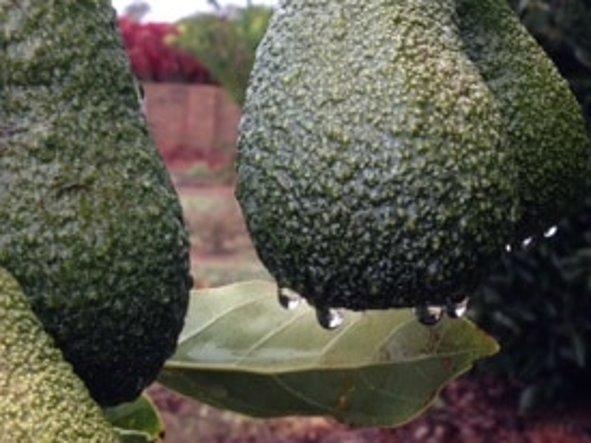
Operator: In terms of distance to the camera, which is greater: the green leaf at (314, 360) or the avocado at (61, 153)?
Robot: the green leaf
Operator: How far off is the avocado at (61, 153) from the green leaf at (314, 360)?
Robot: about 0.13 m
